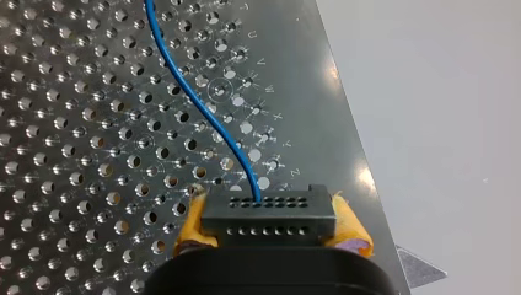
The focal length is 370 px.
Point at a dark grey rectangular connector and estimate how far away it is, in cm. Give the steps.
Pixel: (290, 220)
Edge pixels: (202, 217), (334, 215)
Apparent size = sqrt((334 - 202)^2 + (217 - 215)^2) = 132 px
Physical size: about 3.9 cm
Distance from the camera = focal length * physical size / apparent size = 370 * 3.9 / 132 = 10.9 cm
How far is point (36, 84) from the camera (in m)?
0.256
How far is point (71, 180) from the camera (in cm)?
25.2
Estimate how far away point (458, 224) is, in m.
0.262
